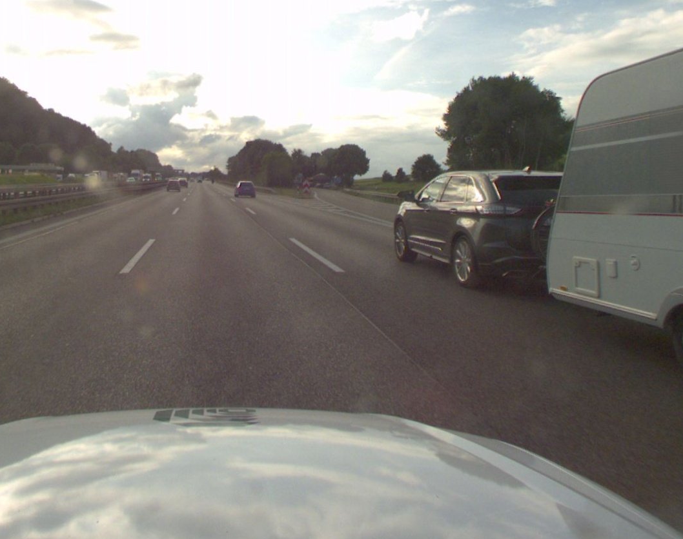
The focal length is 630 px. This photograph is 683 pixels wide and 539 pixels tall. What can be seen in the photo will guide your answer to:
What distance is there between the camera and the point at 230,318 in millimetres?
6960

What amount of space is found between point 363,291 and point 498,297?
5.30 ft

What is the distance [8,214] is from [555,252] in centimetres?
1896

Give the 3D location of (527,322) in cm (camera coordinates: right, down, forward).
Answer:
(181, 50, 734)

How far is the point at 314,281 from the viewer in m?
9.47

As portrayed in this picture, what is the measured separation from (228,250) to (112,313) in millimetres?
6463

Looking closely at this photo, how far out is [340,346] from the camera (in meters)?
5.99

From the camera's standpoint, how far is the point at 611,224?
6.46 metres

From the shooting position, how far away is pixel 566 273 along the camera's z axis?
7.48 m

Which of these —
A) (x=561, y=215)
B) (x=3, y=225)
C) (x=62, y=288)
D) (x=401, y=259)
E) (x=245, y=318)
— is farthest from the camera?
(x=3, y=225)

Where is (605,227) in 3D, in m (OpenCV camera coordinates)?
(2.27, -0.43, 6.41)

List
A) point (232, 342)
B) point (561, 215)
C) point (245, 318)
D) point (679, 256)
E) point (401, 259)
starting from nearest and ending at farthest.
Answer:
point (679, 256), point (232, 342), point (245, 318), point (561, 215), point (401, 259)

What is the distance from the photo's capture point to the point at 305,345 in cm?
592

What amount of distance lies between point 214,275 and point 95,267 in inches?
89.6

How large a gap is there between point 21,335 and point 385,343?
3.54m

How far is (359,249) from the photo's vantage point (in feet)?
46.0

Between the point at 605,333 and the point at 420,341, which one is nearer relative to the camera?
the point at 420,341

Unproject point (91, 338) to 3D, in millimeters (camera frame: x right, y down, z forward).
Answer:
(-2431, 686, 5806)

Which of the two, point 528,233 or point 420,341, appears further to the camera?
point 528,233

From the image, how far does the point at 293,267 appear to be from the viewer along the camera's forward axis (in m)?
11.0

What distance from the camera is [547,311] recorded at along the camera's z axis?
313 inches

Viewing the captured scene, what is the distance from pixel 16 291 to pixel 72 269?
7.08 ft

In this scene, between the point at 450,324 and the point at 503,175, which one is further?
the point at 503,175
